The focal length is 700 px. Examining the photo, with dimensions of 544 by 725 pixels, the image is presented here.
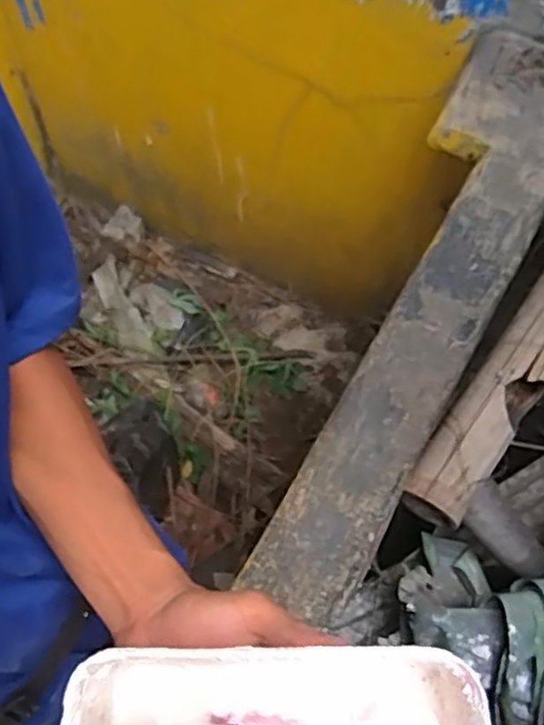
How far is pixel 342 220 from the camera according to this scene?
52.76 inches

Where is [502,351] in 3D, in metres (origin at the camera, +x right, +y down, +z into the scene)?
(0.254, -0.007, 0.809)

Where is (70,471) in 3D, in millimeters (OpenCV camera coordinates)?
(-122, 66, 408)

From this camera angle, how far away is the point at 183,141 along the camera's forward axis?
138.2 cm

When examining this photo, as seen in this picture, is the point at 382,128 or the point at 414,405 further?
the point at 382,128

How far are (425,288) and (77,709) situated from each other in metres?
0.556

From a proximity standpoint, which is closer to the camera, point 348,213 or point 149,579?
point 149,579

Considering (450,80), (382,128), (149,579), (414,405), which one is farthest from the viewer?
(382,128)

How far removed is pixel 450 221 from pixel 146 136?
82.0 centimetres

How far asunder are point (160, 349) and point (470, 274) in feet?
2.811

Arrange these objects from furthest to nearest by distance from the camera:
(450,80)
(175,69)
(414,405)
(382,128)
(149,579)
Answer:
(175,69)
(382,128)
(450,80)
(414,405)
(149,579)

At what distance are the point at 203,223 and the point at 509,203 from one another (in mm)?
945

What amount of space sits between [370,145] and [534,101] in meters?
0.330

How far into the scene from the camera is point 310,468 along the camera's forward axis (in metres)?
0.655

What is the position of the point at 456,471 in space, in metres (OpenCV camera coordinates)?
(0.194, 0.118, 0.748)

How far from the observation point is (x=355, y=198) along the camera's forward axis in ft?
4.195

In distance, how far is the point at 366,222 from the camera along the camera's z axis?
1312 mm

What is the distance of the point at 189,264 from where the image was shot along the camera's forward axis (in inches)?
65.63

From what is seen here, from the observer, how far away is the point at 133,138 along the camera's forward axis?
144.9 cm

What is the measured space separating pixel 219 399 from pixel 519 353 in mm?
767

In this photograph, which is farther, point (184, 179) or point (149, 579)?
point (184, 179)

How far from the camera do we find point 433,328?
0.725 m

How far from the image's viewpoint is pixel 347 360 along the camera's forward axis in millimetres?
1546
